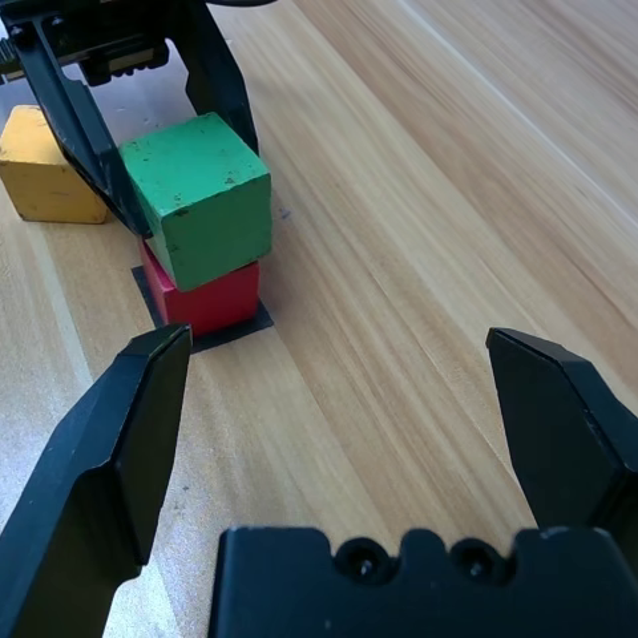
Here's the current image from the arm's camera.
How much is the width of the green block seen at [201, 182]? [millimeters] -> 42 millimeters
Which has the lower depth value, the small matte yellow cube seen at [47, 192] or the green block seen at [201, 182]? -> the green block
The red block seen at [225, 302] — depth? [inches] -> 8.6 inches
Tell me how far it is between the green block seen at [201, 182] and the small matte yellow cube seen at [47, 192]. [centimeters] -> 11.0 centimeters
